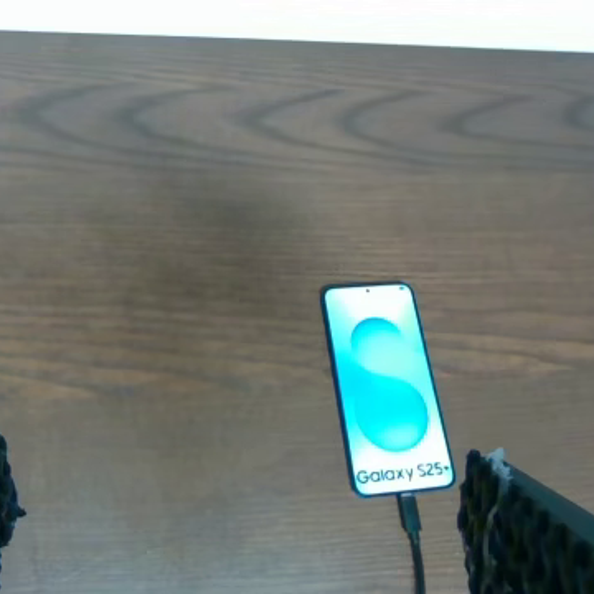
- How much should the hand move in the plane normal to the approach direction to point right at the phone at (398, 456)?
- It's 0.110 m right and 0.195 m down.
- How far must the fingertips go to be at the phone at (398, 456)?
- The phone sits 0.314 m from the gripper's fingertips.
